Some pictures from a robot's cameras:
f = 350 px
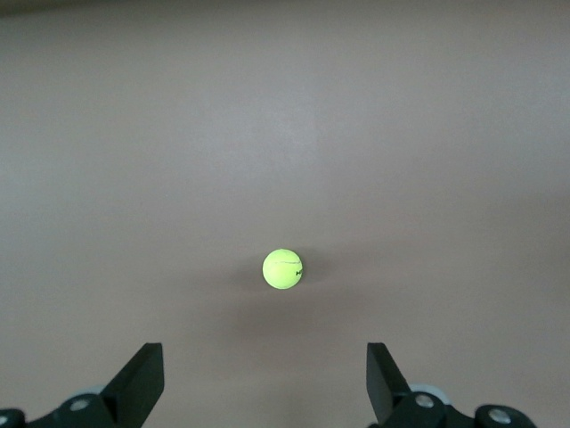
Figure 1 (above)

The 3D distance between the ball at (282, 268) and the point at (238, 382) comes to 245 mm.
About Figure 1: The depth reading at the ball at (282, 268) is 553 mm.
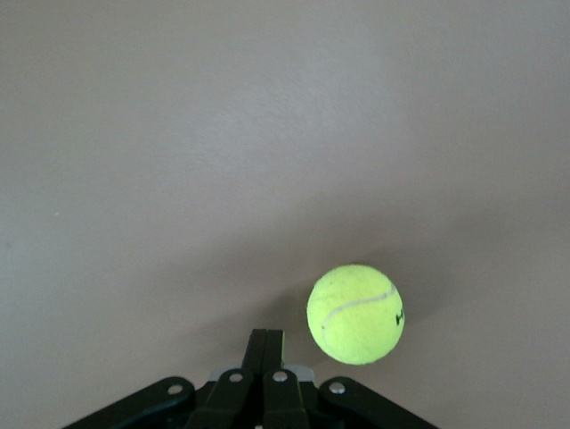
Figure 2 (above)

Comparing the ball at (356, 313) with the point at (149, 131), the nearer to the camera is the ball at (356, 313).
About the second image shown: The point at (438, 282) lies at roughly 268 mm from the camera.
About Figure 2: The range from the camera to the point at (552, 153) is 257 mm.
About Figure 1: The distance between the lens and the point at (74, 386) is 623 mm.
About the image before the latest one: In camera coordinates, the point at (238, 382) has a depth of 627 mm.
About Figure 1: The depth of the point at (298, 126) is 585 mm.
